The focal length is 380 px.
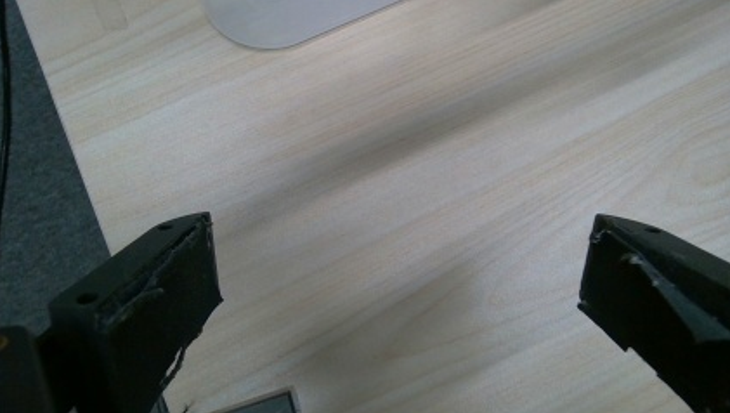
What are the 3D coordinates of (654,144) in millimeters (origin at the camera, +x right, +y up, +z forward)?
(114, 24, 147)

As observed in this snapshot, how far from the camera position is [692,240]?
14.0cm

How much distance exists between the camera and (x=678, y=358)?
6.2cm

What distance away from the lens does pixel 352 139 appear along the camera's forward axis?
14.4 cm

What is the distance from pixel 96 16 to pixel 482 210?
172 millimetres

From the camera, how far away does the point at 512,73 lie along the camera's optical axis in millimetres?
151

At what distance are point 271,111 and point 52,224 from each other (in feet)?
2.765

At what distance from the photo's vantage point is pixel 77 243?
0.739m

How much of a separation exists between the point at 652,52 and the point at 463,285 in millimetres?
126

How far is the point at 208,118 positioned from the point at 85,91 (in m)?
0.050

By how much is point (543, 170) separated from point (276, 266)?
0.348 feet

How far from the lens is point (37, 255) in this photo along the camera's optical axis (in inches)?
28.83

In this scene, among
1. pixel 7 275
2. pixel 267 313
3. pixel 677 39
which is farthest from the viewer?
pixel 7 275

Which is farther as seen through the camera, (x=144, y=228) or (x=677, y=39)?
(x=677, y=39)

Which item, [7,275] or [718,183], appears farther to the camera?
[7,275]

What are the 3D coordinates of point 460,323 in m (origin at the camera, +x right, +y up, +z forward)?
(0.034, -0.041, 0.132)

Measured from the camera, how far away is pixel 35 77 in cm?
80.9

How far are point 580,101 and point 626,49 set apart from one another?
3.3cm

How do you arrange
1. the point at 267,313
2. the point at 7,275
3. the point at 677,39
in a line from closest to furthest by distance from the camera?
the point at 267,313
the point at 677,39
the point at 7,275

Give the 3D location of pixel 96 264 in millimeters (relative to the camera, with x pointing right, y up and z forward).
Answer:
(-529, -114, 734)

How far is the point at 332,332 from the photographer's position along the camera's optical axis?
0.130 metres

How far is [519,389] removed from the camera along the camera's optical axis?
0.129 meters
